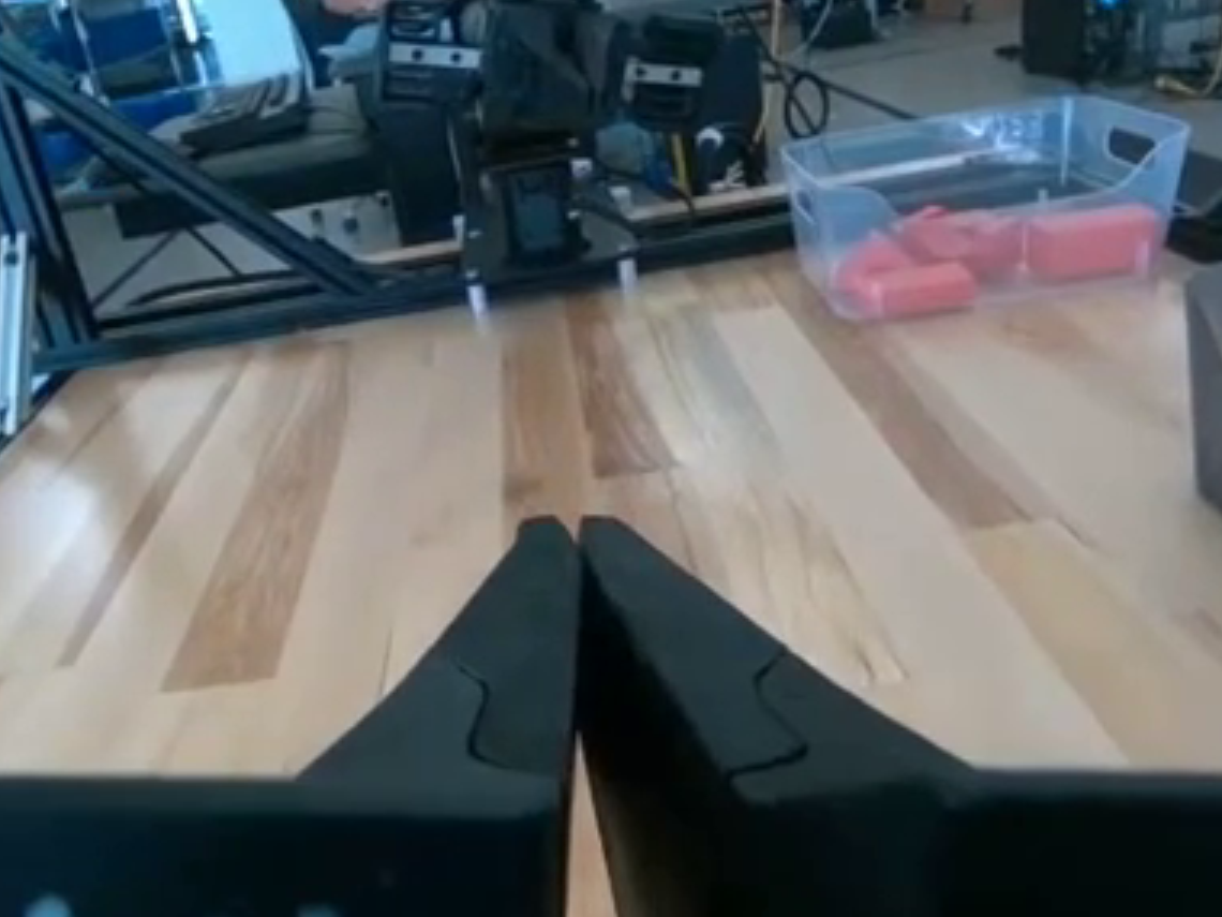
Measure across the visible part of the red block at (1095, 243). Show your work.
Real size ≈ 7.0 cm
Endpoints: (1029, 251), (1156, 236)
Size in pixels = √((1156 - 1029)² + (251 - 236)²) = 128 px
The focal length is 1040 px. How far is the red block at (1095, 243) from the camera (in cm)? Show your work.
Distance from the camera = focal length · real size / size in pixels = 1040 · 7.0 / 128 = 56.9 cm
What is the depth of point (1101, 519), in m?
0.39
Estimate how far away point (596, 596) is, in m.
0.09
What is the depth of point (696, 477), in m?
0.47
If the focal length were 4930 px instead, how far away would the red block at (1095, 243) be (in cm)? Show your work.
Distance from the camera = focal length · real size / size in pixels = 4930 · 7.0 / 128 = 269.6 cm
